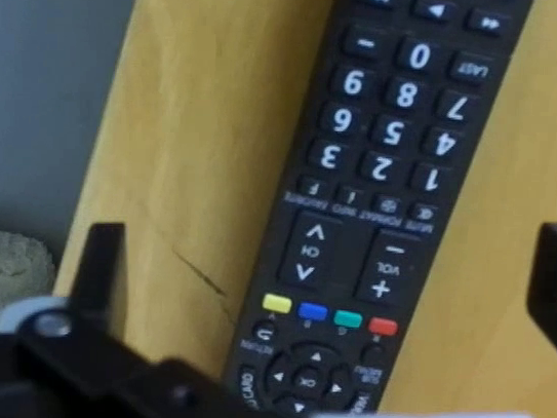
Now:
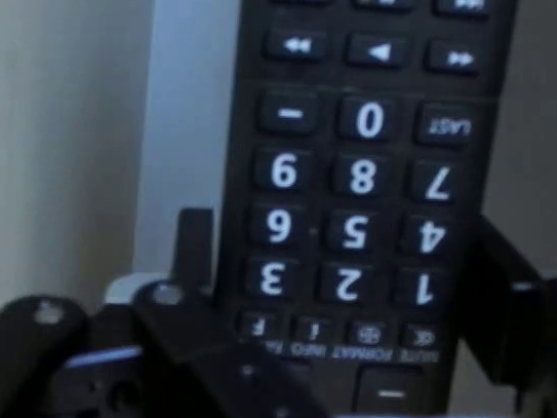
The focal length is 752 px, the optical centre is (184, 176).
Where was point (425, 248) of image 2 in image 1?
moved
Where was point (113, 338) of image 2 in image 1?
on the gripper
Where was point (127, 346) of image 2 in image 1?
on the gripper
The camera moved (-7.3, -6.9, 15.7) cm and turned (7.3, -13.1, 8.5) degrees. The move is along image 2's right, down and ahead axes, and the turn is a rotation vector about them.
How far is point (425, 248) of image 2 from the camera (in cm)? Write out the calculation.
In image 1: it moved, so can't triangulate
Estimated depth ≈ 14.3 cm
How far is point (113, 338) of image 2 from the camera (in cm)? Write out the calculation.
In image 1: it moves with the camera, so can't triangulate
Estimated depth ≈ 12.0 cm
